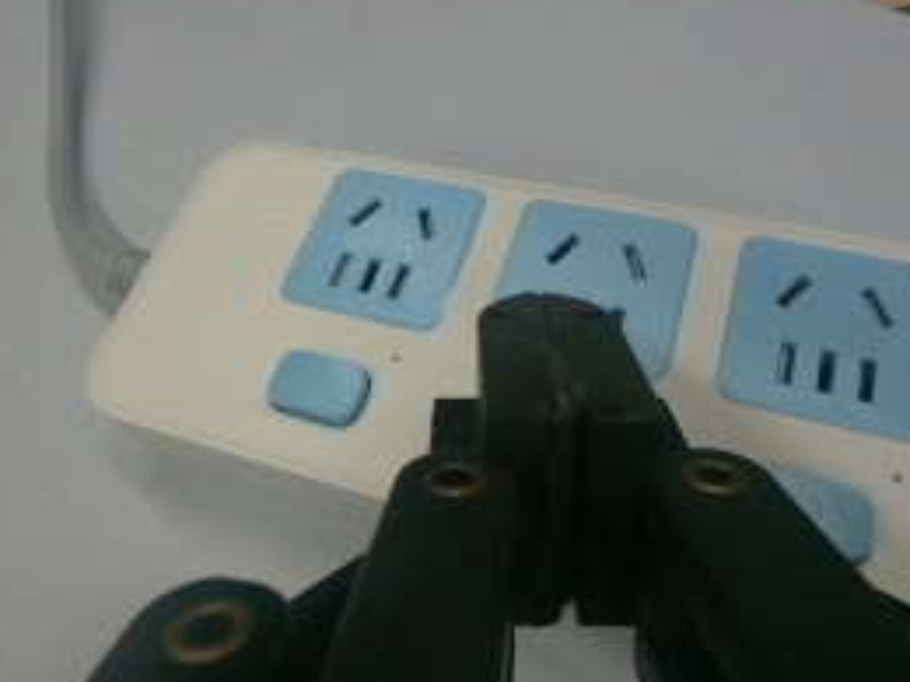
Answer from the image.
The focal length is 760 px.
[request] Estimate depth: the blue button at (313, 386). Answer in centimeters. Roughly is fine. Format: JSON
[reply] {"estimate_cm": 14}
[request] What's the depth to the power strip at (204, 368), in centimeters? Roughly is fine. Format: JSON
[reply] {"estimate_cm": 14}
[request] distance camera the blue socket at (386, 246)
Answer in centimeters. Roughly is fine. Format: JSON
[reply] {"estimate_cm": 15}
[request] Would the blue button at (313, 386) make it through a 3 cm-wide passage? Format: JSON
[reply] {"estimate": true}
